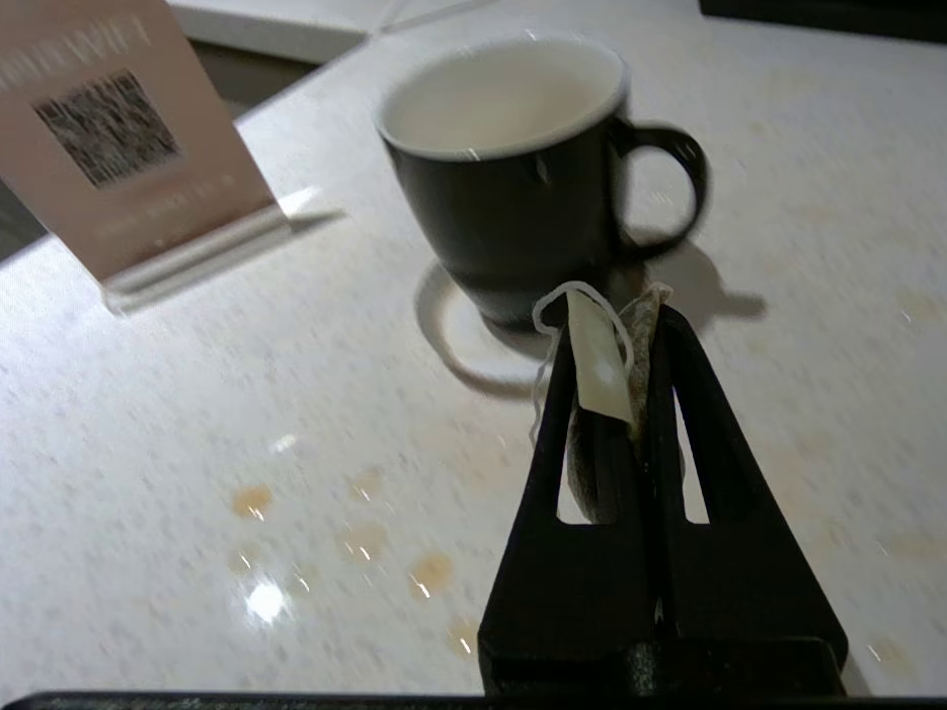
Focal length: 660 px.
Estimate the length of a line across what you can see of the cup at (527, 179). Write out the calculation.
Actual size ~ 8.5 cm
Endpoints: (425, 238), (630, 122)
Size in pixels = sqrt((630 - 425)**2 + (238 - 122)**2) = 236 px
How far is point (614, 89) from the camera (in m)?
0.23
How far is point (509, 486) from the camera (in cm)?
23.5
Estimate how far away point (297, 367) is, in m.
0.29
